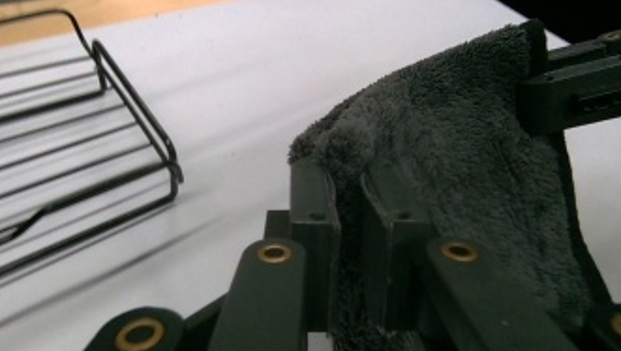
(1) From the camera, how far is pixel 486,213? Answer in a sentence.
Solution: I'd estimate 16.9 centimeters.
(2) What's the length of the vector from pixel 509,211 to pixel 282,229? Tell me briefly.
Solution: Around 12.0 centimeters, point to point.
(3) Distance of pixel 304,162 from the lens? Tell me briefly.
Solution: 11.4 centimeters.
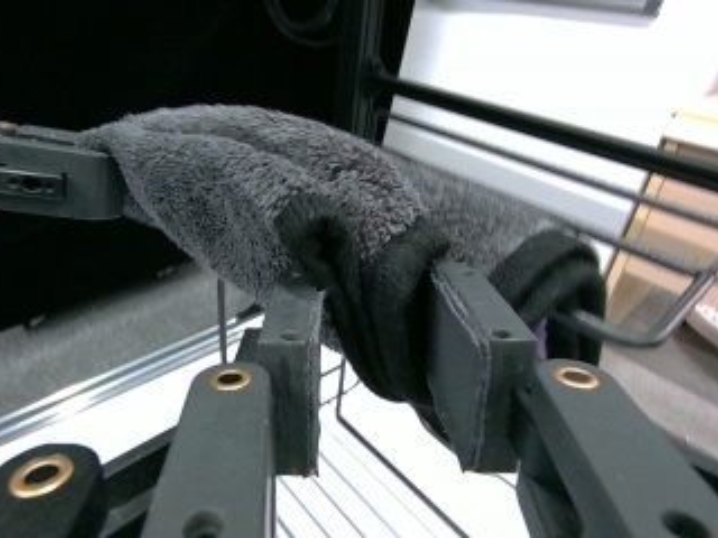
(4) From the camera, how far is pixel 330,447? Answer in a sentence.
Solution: I'd estimate 40.0 centimeters.
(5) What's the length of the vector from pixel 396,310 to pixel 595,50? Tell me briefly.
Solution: Around 131.7 centimeters, point to point.
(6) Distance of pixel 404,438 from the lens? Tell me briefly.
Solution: 41.6 centimeters.
